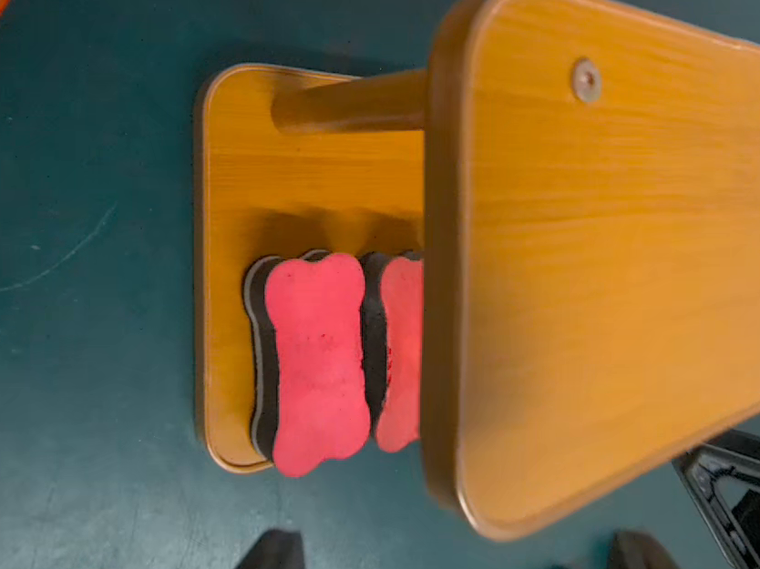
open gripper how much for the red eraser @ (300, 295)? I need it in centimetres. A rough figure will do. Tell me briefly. A grasp on the red eraser @ (300, 295) requires a jaw opening of about 4 centimetres.
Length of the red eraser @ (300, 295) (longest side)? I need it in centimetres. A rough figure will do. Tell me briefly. The physical length of the red eraser @ (300, 295) comes to roughly 7 centimetres.
